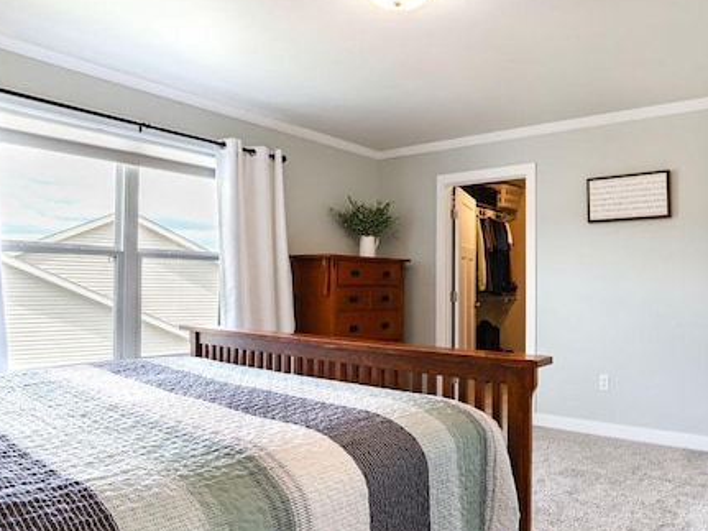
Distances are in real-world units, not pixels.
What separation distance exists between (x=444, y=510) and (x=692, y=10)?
236cm

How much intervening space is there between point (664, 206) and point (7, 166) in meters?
3.87

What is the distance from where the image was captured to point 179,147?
11.9 feet

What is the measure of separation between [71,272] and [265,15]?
1761 mm

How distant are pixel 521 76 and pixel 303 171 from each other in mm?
1907

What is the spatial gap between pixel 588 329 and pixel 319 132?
102 inches

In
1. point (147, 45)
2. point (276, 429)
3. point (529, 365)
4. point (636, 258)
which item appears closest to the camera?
point (276, 429)

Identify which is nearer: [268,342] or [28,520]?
[28,520]

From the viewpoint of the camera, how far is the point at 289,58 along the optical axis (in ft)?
10.0

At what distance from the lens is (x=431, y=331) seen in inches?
186

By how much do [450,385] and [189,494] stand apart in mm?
1004

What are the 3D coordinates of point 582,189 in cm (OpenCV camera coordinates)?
(169, -56, 389)

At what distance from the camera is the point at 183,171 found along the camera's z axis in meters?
3.75

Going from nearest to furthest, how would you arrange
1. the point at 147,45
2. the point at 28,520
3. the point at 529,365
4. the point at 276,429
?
the point at 28,520 < the point at 276,429 < the point at 529,365 < the point at 147,45

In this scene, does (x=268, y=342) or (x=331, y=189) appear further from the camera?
(x=331, y=189)

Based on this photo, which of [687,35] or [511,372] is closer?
[511,372]

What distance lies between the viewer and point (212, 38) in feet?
9.38

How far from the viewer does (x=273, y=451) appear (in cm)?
111

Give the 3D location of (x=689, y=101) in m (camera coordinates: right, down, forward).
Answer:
(2.19, -1.08, 3.39)

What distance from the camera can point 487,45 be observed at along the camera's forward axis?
276cm

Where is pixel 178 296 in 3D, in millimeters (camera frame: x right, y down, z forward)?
(-1112, 209, 3667)

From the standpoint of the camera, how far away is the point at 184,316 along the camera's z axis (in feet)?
12.1

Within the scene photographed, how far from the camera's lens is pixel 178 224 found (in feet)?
12.2
